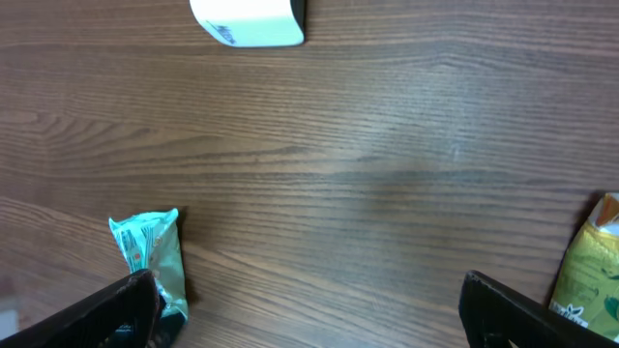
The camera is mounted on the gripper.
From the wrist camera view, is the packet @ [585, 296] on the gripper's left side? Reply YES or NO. NO
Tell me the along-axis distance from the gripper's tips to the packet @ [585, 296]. About 8.8 cm along the axis.
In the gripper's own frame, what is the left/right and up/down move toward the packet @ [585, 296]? Shift 19.0 cm to the right and 9.4 cm down.
